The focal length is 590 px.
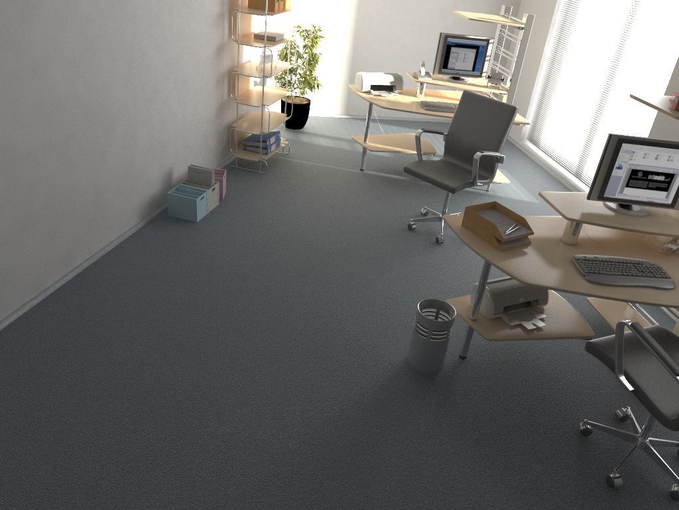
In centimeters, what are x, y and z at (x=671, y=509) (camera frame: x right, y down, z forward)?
(149, 114, 264)

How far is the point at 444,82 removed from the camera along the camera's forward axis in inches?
217

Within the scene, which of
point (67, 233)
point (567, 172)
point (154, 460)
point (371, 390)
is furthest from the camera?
point (567, 172)

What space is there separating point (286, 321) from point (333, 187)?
2.08m

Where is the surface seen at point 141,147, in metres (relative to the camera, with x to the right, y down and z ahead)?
(-1.40, -0.76, 4.16)

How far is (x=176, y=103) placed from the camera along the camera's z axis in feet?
14.6

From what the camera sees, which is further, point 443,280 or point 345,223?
point 345,223

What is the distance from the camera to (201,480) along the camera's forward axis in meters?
2.51

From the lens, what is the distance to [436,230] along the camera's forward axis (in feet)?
15.8

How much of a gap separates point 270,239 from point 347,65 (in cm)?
336

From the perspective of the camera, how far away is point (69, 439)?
2.63m

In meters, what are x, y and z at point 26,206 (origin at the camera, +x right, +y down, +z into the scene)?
(-1.71, -0.26, 3.21)

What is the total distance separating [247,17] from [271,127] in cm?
96

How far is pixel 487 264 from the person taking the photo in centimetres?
309

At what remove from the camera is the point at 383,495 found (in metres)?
2.55

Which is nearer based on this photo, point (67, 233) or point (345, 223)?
point (67, 233)

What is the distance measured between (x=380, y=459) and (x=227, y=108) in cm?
368

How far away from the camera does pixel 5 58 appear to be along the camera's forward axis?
2.85m

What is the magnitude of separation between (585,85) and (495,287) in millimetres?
3499

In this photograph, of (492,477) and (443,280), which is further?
(443,280)

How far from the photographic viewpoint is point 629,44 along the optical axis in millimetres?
5193

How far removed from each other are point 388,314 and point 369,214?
56.0 inches

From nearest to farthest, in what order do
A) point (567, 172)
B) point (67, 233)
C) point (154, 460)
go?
point (154, 460) → point (67, 233) → point (567, 172)
